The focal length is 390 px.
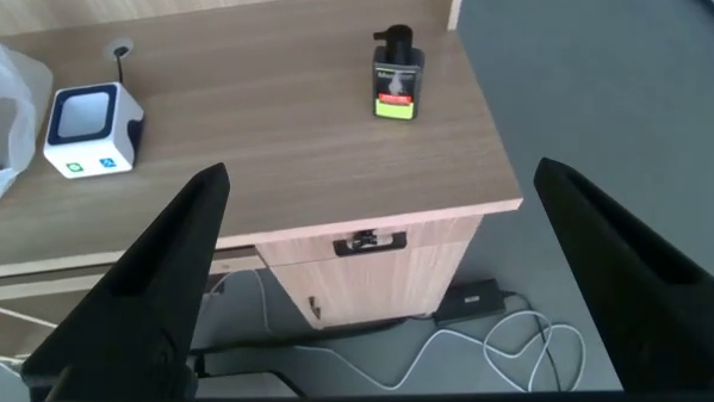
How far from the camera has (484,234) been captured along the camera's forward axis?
126.9 centimetres

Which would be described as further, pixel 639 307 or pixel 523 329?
pixel 523 329

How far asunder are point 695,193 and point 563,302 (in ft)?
2.097

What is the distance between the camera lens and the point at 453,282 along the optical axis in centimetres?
118.8

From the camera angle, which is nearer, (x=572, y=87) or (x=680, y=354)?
(x=680, y=354)

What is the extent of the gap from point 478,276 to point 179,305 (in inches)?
47.42

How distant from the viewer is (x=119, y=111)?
1.715 ft

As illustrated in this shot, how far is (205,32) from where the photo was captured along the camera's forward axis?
68.3 cm

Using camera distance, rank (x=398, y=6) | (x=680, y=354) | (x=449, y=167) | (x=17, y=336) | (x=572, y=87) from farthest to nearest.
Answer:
(x=572, y=87)
(x=17, y=336)
(x=398, y=6)
(x=449, y=167)
(x=680, y=354)

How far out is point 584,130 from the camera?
4.787 ft

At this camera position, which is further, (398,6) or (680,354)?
(398,6)

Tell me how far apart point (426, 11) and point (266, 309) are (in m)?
0.888

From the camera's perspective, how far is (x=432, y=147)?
1.755ft

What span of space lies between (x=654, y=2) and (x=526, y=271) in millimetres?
1523

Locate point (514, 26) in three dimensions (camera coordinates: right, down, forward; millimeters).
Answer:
(711, -787, 1753)

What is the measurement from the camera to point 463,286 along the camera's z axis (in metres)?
1.153

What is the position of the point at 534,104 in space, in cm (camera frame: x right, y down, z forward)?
(69.5, -37.9, 152.9)

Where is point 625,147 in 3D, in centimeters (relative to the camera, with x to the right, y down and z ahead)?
(97.1, -19.5, 141.8)

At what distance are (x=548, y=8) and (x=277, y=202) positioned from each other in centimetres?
186.7

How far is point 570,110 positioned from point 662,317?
1.669 metres

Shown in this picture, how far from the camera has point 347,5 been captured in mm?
702

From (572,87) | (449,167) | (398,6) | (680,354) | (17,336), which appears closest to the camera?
(680,354)

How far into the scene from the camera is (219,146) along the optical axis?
1.817ft
